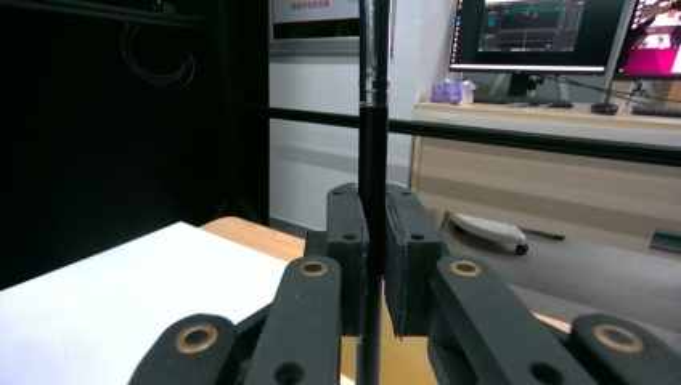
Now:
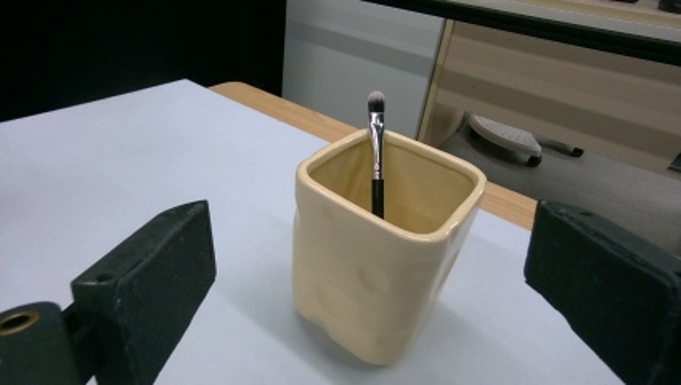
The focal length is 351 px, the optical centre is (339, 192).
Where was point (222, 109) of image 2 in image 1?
[218, 252]
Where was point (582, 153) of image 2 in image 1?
[564, 238]
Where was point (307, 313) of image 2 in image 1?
out of view
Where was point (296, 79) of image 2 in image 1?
[281, 195]
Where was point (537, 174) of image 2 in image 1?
[527, 261]
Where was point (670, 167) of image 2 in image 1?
[651, 246]
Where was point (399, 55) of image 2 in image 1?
hidden
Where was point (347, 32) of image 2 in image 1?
[327, 151]
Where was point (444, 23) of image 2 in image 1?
[413, 137]
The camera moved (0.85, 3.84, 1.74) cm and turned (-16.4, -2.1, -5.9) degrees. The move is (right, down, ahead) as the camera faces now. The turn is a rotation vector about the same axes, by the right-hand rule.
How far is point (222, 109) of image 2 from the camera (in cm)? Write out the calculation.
Same point in image 1: (218, 252)
Lens distortion: small
Without the rotation = (218, 252) rotated by (16.4, 2.1, 5.9) degrees = (232, 139)
Disparity in y = 139 - 109 = 30 px
Pixels from centre = 139 - 192 = -53 px
Depth = (focal length * move down - pixels from centre * move ahead) / disparity = (351 * 3.84 - (-53) * 1.74) / 30 = (1347.84 - (-92.22)) / 30 = 1440.06 / 30 = 48.0 cm
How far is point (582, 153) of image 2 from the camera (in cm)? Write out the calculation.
Same point in image 1: (564, 238)
Lens distortion: small
Without the rotation = (564, 238) rotated by (16.4, 2.1, 5.9) degrees = (580, 161)
Disparity in y = 161 - 153 = 8 px, too small to triangulate
Estimated depth: about 187.0 cm
